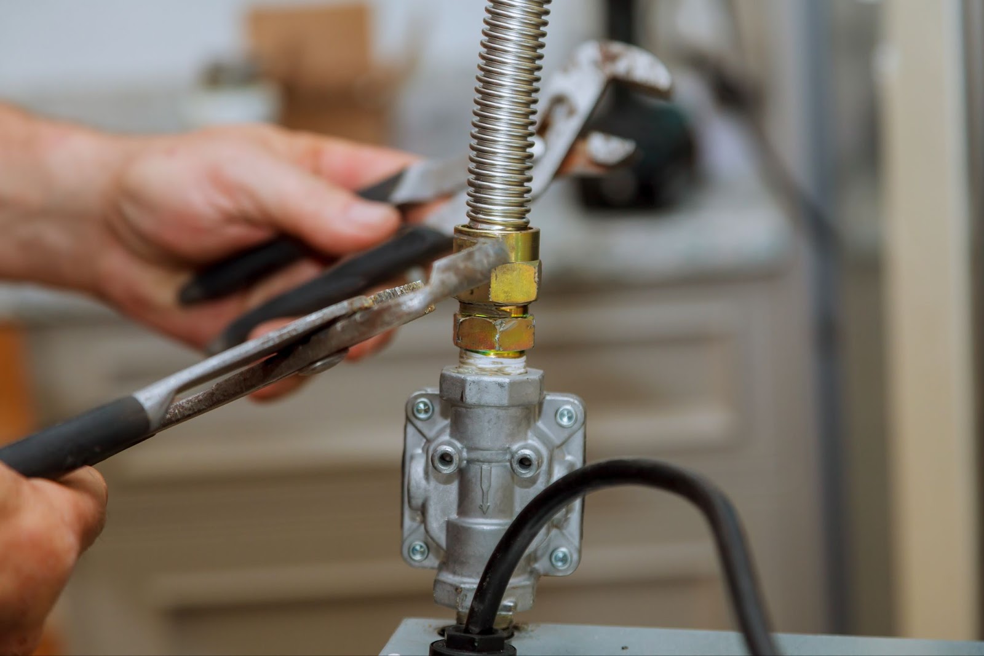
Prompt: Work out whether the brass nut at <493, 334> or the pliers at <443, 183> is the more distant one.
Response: The pliers

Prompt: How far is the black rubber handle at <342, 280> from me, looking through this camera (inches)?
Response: 24.1 inches

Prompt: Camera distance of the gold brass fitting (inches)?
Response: 18.9 inches

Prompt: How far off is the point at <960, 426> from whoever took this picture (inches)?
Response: 27.1 inches

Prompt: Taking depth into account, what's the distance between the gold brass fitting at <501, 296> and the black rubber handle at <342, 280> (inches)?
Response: 5.7 inches

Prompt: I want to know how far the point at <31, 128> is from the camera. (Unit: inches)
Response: 31.0 inches

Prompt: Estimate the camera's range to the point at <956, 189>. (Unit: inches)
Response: 27.0 inches

